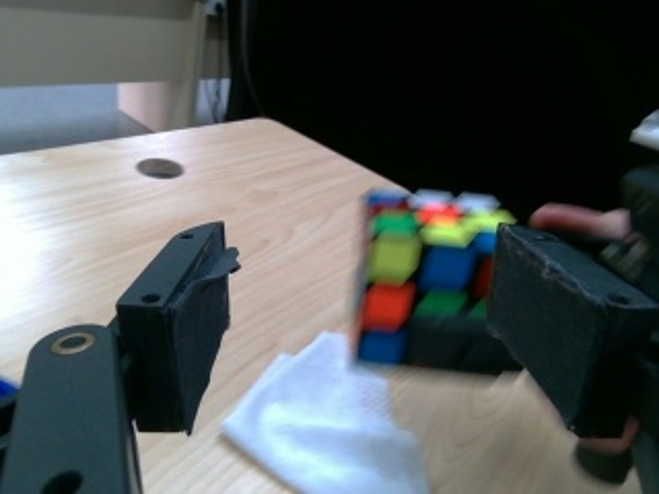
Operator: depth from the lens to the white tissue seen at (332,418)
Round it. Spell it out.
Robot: twenty-seven centimetres
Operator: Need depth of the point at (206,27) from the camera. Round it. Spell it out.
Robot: one hundred eighty-one centimetres
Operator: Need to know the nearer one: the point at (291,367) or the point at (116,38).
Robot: the point at (291,367)
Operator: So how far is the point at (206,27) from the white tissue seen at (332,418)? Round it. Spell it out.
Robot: one hundred ninety centimetres
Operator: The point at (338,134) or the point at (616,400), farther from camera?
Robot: the point at (338,134)
